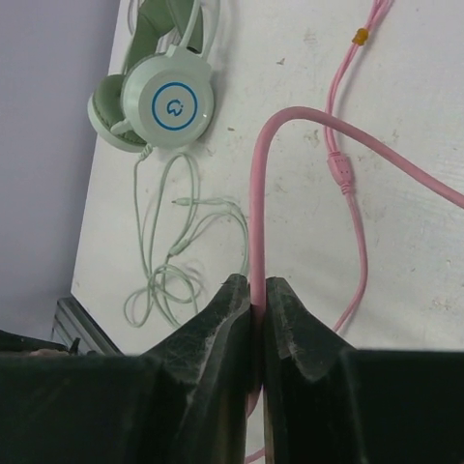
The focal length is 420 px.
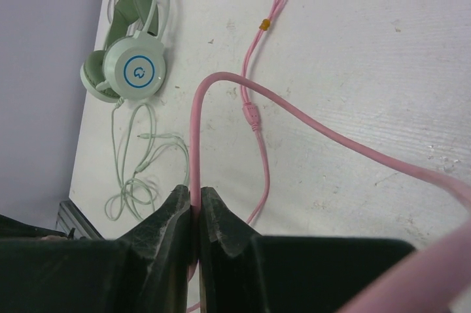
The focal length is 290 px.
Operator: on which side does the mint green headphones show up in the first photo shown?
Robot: Left.
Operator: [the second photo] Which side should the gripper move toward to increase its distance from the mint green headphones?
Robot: Right.
